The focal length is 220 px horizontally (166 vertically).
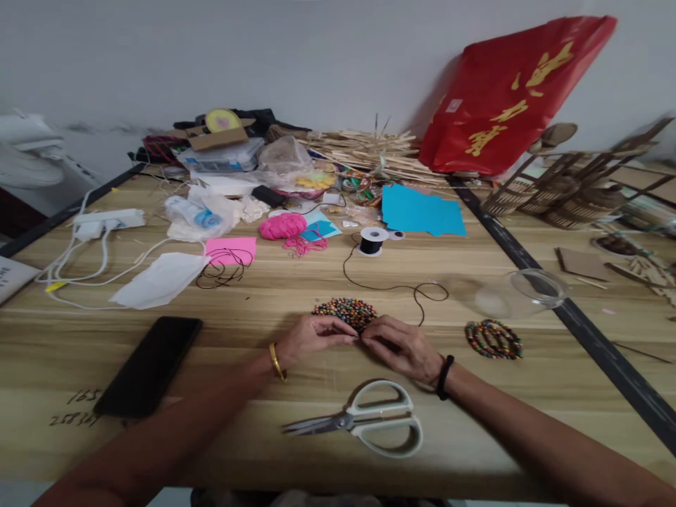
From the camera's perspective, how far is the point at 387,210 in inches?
24.42

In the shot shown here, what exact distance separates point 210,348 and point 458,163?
101.6 centimetres

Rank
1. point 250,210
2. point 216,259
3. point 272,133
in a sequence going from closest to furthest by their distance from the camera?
point 216,259, point 250,210, point 272,133

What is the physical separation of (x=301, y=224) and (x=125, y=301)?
402 mm

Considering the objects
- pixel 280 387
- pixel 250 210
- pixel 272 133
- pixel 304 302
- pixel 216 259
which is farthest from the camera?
pixel 272 133

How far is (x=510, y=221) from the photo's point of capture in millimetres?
644

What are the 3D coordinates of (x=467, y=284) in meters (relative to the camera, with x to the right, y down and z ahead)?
(0.259, 0.083, 0.456)

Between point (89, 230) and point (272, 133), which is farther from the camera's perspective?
point (272, 133)

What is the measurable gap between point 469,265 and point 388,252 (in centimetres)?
17.8

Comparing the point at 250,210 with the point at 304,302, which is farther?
the point at 250,210

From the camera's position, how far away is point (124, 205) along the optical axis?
0.608m

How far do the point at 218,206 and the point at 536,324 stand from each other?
0.736 metres

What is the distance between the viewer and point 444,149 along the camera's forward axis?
0.780 meters

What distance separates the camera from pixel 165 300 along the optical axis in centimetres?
39.2

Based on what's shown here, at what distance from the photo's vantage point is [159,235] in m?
0.534

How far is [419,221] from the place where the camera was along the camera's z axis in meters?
0.621

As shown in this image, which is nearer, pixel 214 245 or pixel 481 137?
pixel 214 245

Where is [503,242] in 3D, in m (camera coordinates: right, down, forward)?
(0.411, -0.036, 0.575)

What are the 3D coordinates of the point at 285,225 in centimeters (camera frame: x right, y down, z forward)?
(-12.0, -8.5, 49.2)

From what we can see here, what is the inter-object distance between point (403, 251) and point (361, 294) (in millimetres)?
184

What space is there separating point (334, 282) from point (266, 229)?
226mm

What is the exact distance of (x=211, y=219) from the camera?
1.653 feet

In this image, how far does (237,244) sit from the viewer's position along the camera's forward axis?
50.8 centimetres
